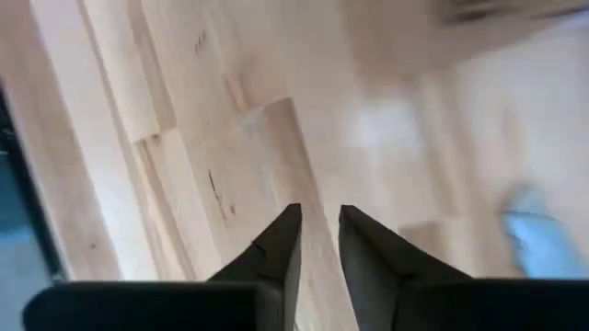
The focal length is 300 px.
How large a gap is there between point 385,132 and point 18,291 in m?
0.338

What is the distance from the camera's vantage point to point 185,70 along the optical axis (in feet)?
0.733

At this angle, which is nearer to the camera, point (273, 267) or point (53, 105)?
point (273, 267)

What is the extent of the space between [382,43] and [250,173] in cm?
12.9

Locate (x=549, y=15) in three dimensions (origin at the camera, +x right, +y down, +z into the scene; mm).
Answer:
(161, -94, 185)

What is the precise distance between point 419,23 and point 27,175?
330 millimetres

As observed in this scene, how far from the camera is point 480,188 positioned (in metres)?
0.202

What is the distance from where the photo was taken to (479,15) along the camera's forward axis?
19.1cm

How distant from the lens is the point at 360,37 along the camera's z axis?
0.203 metres

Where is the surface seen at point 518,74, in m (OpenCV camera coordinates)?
(0.146, -0.059, 0.191)

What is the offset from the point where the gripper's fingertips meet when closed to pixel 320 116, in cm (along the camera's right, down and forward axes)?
(1.0, -5.4, 10.3)

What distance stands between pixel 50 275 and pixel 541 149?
15.46 inches

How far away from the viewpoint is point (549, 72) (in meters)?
0.188

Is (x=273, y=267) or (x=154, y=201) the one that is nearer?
(x=273, y=267)

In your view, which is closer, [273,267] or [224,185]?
[273,267]

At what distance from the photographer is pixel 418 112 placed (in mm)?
203

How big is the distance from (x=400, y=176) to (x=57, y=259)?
0.956 ft

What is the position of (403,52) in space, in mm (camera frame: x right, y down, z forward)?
(75, -76, 200)

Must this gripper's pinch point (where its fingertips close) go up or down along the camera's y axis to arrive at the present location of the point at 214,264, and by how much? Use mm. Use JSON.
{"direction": "down", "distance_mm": 59}

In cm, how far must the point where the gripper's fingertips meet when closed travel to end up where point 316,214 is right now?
11.3

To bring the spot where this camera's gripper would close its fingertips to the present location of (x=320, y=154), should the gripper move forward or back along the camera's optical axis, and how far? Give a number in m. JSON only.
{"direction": "forward", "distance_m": 0.106}

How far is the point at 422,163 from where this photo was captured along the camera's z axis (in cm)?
20.6

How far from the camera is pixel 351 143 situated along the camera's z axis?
0.211m

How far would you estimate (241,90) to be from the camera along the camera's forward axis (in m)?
0.219

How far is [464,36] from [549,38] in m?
0.050
